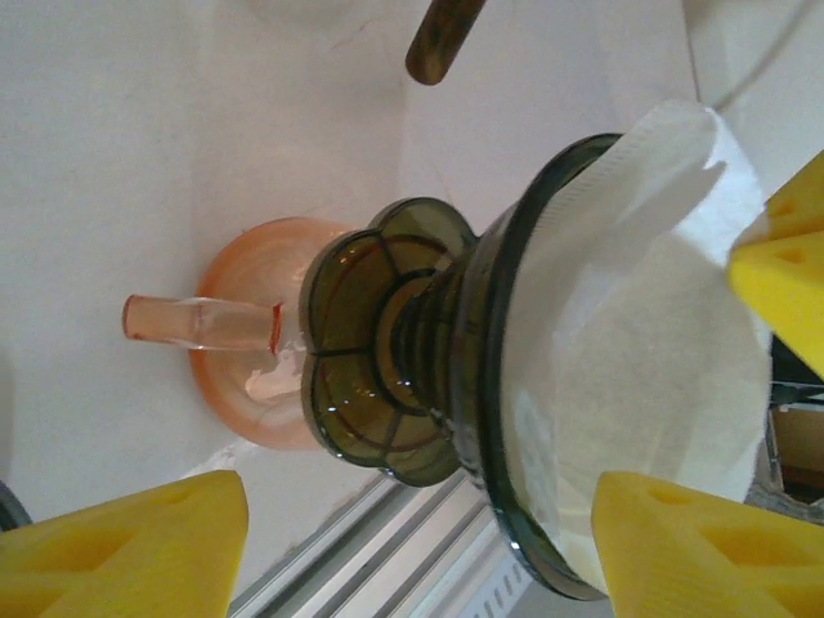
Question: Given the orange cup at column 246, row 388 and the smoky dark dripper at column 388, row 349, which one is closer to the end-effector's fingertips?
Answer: the smoky dark dripper

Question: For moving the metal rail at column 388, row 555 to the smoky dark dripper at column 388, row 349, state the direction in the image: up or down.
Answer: up

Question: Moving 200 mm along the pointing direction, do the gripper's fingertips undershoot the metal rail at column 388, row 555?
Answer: no

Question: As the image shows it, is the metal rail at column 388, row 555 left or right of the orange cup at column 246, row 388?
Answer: right

